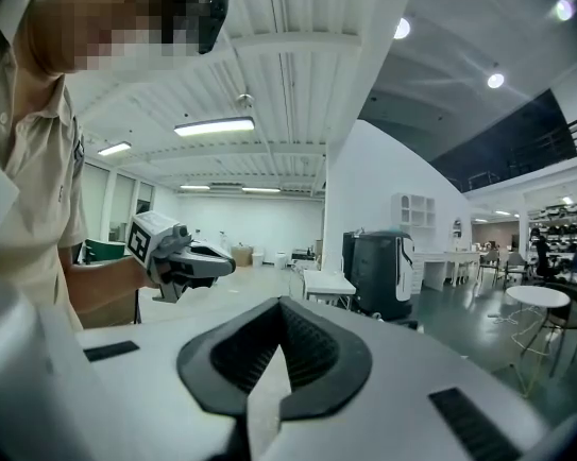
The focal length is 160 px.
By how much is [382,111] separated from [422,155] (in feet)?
9.53

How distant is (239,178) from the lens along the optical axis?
4.59 meters

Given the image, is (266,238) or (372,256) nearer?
(372,256)

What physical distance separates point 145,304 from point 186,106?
3.01 metres

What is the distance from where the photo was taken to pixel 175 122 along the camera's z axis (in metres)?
1.91

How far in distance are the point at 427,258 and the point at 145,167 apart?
23.757ft

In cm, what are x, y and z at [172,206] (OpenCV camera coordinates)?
(-472.1, -91.5, 558.5)

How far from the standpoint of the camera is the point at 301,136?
8.150ft

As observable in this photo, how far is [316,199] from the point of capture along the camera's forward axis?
5672 millimetres

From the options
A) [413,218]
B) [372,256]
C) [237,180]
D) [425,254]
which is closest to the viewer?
[372,256]

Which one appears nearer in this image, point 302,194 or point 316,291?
point 316,291

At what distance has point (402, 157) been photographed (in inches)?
117.80

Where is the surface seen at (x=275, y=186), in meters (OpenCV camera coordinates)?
(-0.407, -1.421, 5.010)

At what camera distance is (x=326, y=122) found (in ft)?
6.77

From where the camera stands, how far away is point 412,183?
295.5 centimetres

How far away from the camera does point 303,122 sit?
2097mm

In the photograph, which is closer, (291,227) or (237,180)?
(237,180)

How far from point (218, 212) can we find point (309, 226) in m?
3.54

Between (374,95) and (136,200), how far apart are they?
9.07 metres

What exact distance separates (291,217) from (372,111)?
5.41 m

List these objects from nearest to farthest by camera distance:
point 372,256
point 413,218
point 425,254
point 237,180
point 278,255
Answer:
point 372,256 → point 425,254 → point 413,218 → point 237,180 → point 278,255

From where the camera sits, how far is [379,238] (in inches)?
68.58

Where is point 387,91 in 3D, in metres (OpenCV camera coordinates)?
(3.526, -4.727, 3.918)
